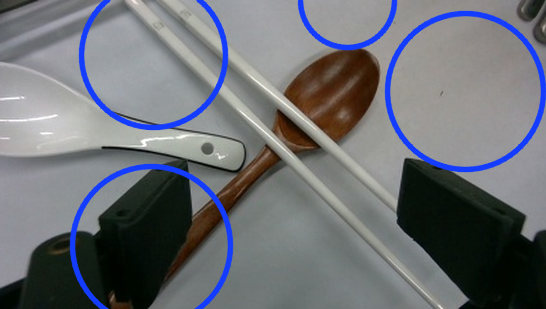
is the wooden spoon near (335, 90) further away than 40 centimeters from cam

No.

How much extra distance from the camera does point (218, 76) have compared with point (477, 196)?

8.5 centimeters.

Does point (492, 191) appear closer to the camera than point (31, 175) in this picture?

No.

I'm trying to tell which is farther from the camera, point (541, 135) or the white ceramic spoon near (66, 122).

Point (541, 135).

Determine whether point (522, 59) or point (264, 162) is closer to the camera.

Point (264, 162).

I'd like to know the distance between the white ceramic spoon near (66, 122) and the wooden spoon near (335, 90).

13.9 centimeters.

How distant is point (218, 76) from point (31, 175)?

10.5 centimeters.

